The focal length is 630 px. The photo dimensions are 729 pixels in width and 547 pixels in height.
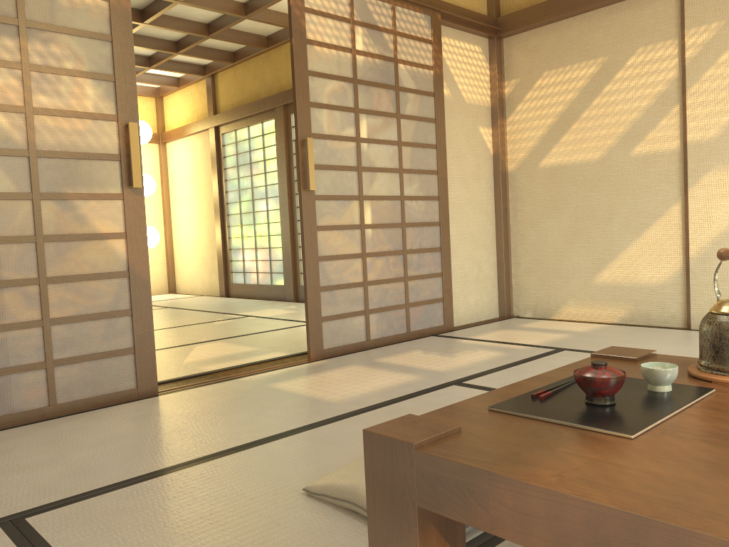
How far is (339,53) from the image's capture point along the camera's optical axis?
3834mm

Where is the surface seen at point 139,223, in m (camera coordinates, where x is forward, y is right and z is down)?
(2.98, -1.06, -0.24)

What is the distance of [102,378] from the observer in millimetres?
2884

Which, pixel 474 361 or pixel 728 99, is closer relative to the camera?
pixel 474 361

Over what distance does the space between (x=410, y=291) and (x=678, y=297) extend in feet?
5.84

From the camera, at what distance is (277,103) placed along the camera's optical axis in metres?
7.14

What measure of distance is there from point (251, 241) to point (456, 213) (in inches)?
149

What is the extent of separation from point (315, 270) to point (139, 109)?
21.7 ft

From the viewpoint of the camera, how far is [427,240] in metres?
4.39

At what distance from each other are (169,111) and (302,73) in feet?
20.4

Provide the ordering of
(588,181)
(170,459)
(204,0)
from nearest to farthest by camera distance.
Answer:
(170,459) < (588,181) < (204,0)

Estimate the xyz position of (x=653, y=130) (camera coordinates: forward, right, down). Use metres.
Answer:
(4.24, 1.94, -0.96)

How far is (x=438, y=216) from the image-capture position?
4.47 m

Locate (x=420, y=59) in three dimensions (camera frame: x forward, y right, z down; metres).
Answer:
(4.33, 0.38, -1.47)

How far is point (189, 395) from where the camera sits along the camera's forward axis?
2.97m

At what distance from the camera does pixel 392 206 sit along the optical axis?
164 inches

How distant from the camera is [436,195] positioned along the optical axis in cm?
446

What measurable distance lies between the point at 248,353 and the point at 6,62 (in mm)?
2106

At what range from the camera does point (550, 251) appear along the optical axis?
4.88 m

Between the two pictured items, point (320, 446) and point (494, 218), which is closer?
point (320, 446)

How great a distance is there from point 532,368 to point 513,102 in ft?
8.60

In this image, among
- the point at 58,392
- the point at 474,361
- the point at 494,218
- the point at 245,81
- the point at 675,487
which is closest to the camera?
the point at 675,487

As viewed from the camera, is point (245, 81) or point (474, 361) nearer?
point (474, 361)
